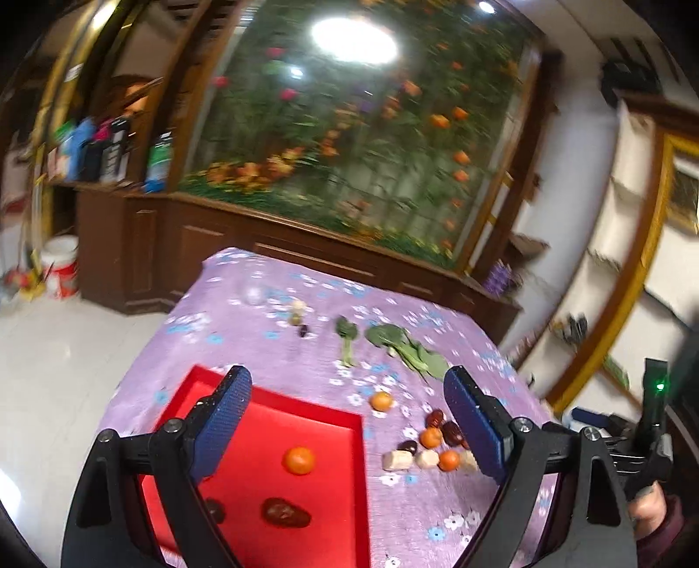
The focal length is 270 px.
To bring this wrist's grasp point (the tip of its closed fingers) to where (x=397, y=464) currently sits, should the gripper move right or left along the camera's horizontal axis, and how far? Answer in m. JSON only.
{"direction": "right", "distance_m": 0.062}

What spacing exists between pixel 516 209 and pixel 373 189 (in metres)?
1.003

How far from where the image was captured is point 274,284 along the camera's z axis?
2.099ft

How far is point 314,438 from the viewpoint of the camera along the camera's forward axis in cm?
30.7

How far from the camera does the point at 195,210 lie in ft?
3.863

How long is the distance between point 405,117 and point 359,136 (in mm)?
288

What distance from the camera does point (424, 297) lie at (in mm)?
1673

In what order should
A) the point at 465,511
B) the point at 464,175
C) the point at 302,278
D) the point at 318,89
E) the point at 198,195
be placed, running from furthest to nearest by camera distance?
the point at 464,175 → the point at 198,195 → the point at 318,89 → the point at 302,278 → the point at 465,511

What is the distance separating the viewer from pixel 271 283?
633mm

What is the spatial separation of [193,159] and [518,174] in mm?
2052

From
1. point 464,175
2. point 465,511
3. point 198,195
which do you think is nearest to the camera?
point 465,511

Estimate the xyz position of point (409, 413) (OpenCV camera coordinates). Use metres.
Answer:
(0.100, 0.197, 0.407)

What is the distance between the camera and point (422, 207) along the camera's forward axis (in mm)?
1521

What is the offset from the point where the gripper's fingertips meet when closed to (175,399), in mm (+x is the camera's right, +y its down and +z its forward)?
(-200, 87, 117)

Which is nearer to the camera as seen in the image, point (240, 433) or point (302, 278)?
point (240, 433)

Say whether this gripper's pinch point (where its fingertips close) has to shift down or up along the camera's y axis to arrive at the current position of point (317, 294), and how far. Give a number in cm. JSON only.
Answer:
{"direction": "up", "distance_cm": 3.5}

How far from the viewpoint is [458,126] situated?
4.185 ft

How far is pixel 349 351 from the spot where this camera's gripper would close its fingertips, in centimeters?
37.9

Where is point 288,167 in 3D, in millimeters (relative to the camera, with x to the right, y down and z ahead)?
(-304, -640, 1222)

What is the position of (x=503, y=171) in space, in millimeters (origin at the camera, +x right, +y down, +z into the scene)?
(1011, -799, 1403)

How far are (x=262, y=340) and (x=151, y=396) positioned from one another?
0.739 ft

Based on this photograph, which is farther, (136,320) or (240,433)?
(136,320)

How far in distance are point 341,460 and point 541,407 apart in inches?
22.90

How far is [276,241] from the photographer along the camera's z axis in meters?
1.339

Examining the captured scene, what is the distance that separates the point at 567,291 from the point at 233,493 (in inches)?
67.06

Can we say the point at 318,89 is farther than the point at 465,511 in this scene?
Yes

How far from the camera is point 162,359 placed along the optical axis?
303mm
